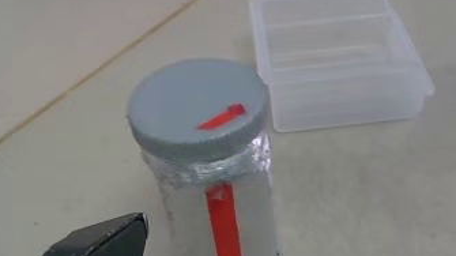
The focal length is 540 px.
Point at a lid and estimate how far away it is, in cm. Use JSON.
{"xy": [199, 109], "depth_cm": 18.7}
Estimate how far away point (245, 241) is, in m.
0.216
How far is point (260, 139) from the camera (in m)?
0.193
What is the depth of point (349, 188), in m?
0.300
